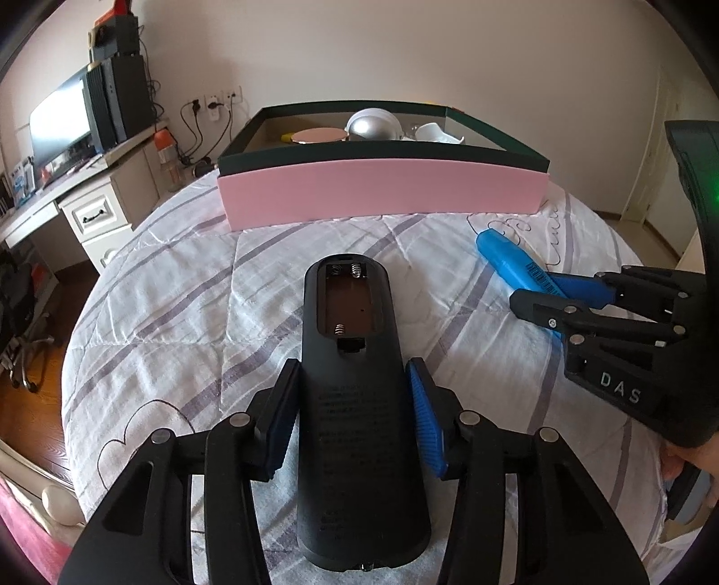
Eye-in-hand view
what is distance of the spot at pixel (x=419, y=282) to the camera
6.1 inches
Along the viewing direction, how far away is the black remote near (x=355, y=405)?
3.7 inches
Estimate how far from the lens the pink box near (x=382, y=191) is.
7.5 inches
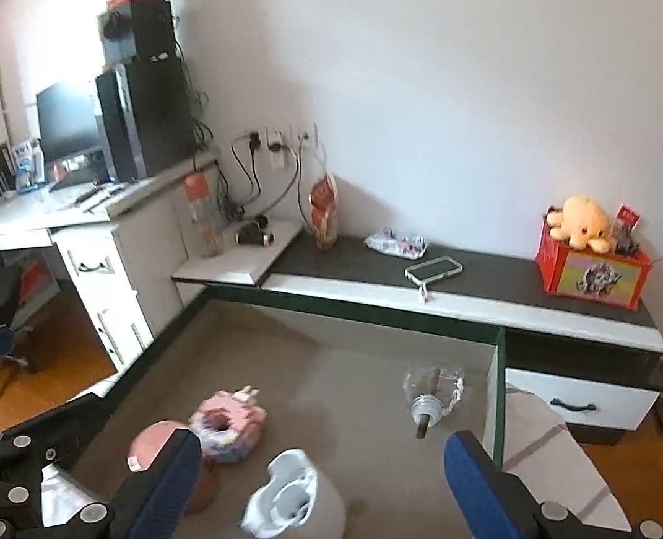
what is distance of the spot at pixel (x=355, y=408) to the camera
11.3 inches
Along the viewing direction, how far away is the spot at pixel (x=587, y=160)?
36.6 inches
Estimate how far from the lens the spot at pixel (x=364, y=208) is.
48.7 inches
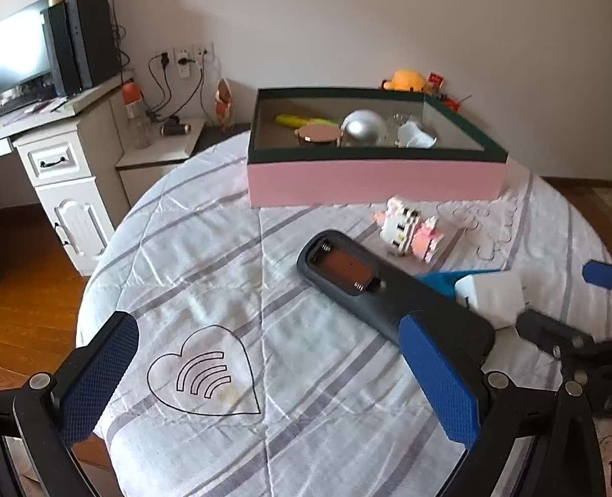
what is distance of the spot at pixel (x=440, y=67) to the camera
48.4 inches
Along the viewing direction, how far away is the pink box near (x=376, y=183)?
11.4 inches
Estimate how far from the lens the desk near (x=18, y=132) is.
26.0 inches
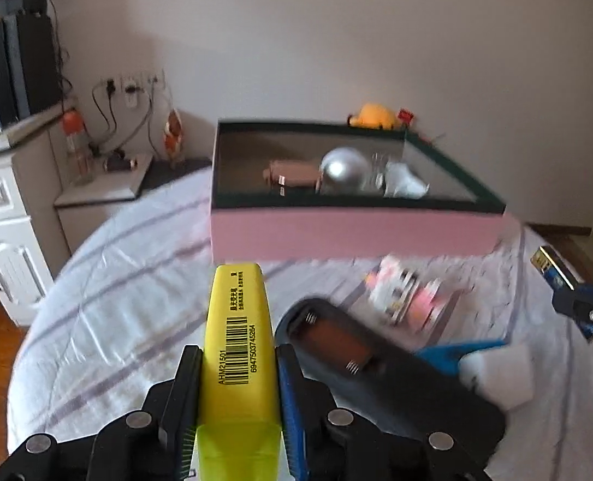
what is distance of the yellow highlighter near (x=239, y=347) to the camera
4.2 inches
Along the viewing direction, how far away is the long black tray near (x=385, y=374)?
6.4 inches
Estimate how far from the lens the white adapter near (x=500, y=374) is.
6.3 inches
